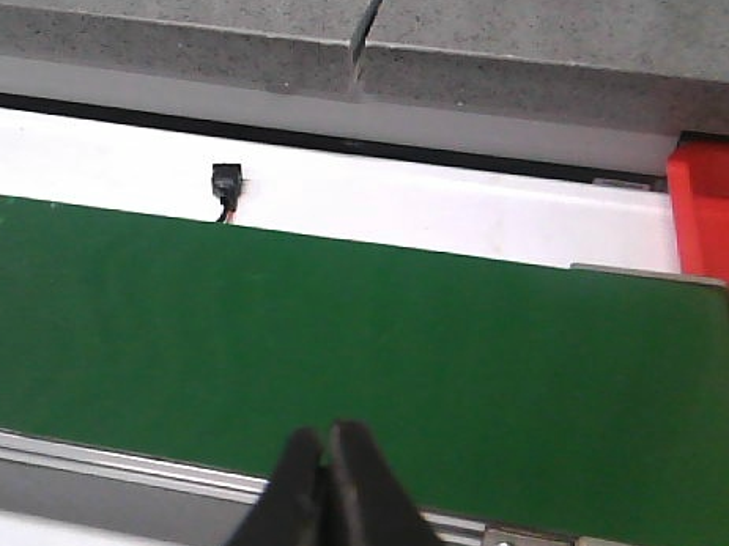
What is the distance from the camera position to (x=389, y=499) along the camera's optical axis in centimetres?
9.0

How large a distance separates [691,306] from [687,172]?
17.5cm

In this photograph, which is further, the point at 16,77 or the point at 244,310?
the point at 16,77

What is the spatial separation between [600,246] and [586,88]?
10.2 centimetres

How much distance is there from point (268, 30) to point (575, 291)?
0.918 ft

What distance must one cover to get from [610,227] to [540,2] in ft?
0.559

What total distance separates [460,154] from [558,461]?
0.314m

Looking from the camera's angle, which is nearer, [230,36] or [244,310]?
[244,310]

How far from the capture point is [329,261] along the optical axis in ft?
1.309

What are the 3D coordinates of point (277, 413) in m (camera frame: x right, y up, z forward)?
(-0.037, -0.060, 0.332)

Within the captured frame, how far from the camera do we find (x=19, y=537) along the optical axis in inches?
14.25

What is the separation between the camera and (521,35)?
1.734 feet

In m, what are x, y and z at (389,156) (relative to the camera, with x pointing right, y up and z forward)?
(0.019, 0.088, 0.588)

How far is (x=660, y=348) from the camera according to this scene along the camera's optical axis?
1.197ft

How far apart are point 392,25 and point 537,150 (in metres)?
0.136

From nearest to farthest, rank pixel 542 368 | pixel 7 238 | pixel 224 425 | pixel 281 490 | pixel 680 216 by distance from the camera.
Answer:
pixel 281 490, pixel 224 425, pixel 542 368, pixel 7 238, pixel 680 216

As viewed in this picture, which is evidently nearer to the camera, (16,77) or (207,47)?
(207,47)

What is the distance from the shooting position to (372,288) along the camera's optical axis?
38.6 cm

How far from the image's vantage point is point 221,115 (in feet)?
1.970

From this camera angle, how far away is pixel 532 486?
31.1 centimetres

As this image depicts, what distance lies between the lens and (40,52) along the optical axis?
22.60 inches

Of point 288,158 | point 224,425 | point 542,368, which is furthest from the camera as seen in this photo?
point 288,158

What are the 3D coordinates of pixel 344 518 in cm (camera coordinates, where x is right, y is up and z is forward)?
(-0.2, -2.8, 8.7)
